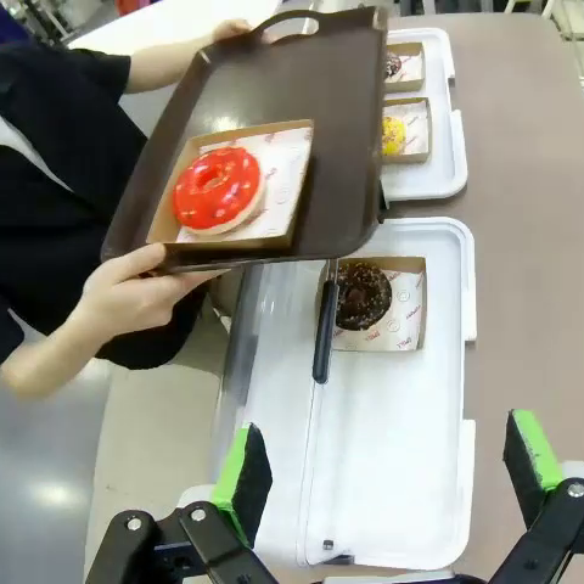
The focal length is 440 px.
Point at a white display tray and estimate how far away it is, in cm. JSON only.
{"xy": [370, 449], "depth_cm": 51.1}
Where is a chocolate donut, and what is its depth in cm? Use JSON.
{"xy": [365, 286], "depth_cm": 57.8}
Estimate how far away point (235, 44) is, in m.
0.569
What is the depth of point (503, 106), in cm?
69.7
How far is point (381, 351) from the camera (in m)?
0.552
